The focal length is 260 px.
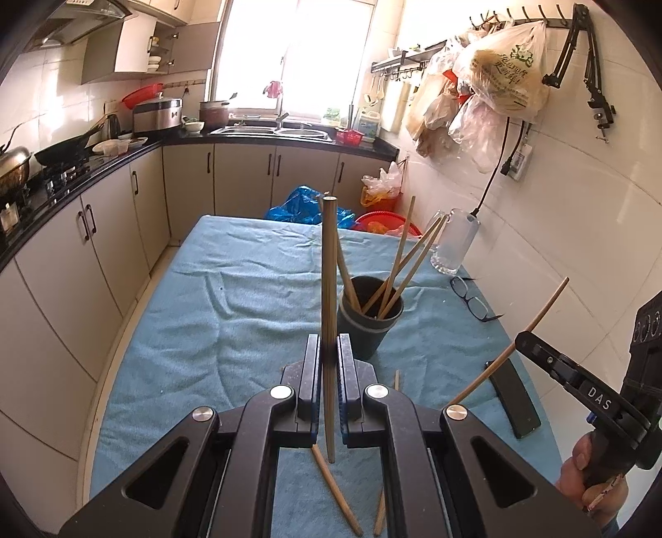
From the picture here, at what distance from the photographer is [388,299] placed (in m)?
0.335

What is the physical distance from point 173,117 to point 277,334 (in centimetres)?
152.6

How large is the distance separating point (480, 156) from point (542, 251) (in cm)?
34.4

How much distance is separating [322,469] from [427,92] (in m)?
1.282

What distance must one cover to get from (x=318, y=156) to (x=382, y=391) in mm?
1463

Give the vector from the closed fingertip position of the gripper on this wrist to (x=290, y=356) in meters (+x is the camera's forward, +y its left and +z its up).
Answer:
(0.209, 0.053, -0.077)

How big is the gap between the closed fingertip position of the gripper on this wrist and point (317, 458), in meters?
0.196

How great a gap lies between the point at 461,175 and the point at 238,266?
0.835m

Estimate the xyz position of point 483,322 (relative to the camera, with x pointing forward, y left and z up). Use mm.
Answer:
(472, -334, -100)

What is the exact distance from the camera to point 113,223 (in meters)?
0.831

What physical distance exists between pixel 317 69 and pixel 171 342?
6.641ft

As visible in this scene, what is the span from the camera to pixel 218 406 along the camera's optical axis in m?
0.256

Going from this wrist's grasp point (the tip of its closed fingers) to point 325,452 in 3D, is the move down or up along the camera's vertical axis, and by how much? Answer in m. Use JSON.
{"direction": "down", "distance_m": 0.168}

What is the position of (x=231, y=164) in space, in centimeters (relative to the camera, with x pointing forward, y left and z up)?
(130.5, 57.0, 64.6)

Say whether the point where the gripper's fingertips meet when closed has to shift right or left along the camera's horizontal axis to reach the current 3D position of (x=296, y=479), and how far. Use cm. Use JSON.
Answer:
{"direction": "left", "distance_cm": 3.5}

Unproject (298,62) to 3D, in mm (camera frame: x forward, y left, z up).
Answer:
(1410, 229, 1608)

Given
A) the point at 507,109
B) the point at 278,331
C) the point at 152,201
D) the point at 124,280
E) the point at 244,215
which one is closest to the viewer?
the point at 278,331

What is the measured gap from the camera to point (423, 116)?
87.8 cm

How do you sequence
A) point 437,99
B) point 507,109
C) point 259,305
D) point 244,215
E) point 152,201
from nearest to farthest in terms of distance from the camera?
point 259,305
point 507,109
point 437,99
point 152,201
point 244,215

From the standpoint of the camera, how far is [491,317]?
477mm

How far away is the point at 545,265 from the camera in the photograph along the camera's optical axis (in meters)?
0.467

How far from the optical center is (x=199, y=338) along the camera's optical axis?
0.323m

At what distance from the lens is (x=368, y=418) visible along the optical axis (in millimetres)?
70

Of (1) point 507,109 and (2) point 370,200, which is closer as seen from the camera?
(1) point 507,109

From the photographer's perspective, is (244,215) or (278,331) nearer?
(278,331)

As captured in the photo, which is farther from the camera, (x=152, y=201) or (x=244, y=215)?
(x=244, y=215)

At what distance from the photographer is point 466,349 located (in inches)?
15.94
